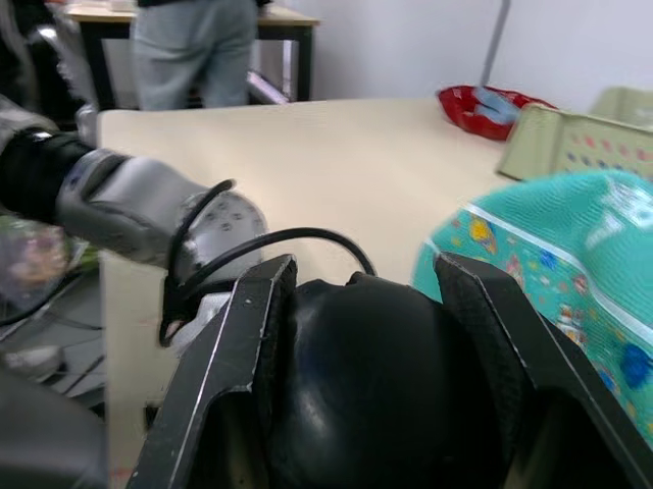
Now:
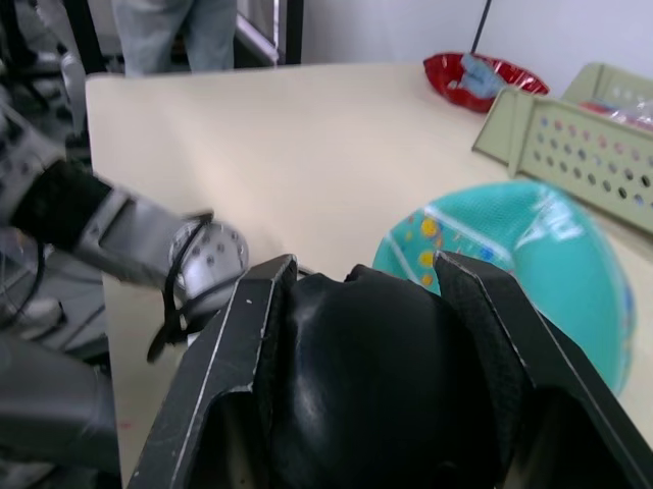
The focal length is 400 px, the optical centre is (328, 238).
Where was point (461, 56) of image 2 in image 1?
[473, 88]
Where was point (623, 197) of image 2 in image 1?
out of view
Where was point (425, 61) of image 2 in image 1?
[439, 93]
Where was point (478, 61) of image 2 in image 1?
[490, 92]
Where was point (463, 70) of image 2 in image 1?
[477, 101]
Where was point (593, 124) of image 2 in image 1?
[629, 137]
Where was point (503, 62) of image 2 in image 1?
[516, 93]
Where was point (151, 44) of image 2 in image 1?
[167, 90]
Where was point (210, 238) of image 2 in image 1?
moved
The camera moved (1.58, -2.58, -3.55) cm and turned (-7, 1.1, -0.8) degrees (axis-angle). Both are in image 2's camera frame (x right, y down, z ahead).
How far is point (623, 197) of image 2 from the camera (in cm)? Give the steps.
Match in image 1: out of view, so can't triangulate
Estimated depth ≈ 44.1 cm
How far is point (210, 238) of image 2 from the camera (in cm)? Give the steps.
Match in image 1: it moved, so can't triangulate
Estimated depth ≈ 29.9 cm
